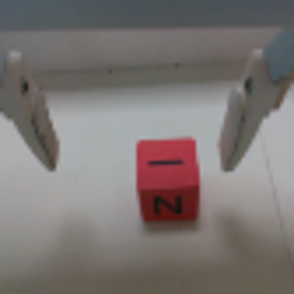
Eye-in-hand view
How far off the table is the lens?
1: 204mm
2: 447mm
1
